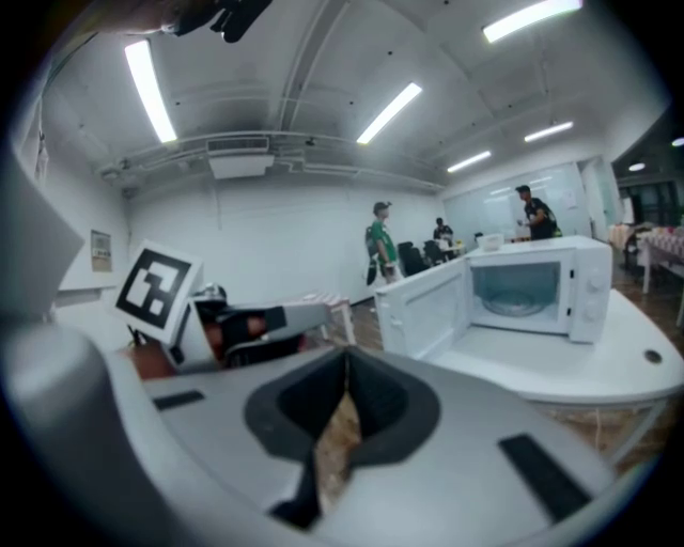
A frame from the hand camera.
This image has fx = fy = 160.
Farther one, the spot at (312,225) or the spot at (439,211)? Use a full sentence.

Of the spot at (312,225) and the spot at (439,211), the one sitting further away is the spot at (439,211).

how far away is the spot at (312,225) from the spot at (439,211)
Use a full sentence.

The 3D distance between the spot at (439,211) and the spot at (312,225) comes to 4.77 m.

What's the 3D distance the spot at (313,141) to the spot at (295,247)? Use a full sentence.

A string stretched from the spot at (313,141) to the spot at (295,247) would measure 1.82 m.

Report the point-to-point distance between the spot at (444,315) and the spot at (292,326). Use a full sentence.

The distance separating the spot at (444,315) and the spot at (292,326) is roughly 0.44 m.

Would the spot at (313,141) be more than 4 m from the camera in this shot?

nope

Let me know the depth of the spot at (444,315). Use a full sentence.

The estimated depth of the spot at (444,315) from the camera is 0.41 m.

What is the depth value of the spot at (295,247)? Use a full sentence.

From where the picture was taken, the spot at (295,247) is about 2.93 m away.

